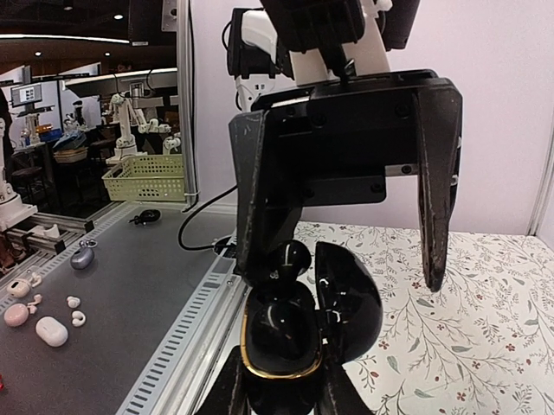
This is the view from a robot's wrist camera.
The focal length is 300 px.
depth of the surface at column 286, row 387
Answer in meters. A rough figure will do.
Approximately 0.07 meters.
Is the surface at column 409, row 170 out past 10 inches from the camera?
no
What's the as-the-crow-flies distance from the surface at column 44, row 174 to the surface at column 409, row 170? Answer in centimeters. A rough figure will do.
Around 353 centimeters, point to point.
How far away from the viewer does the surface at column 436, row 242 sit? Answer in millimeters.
About 83 millimeters.
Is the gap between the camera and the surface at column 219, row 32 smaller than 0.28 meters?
no
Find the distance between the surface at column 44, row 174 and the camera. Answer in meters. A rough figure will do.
Close to 2.51 meters.
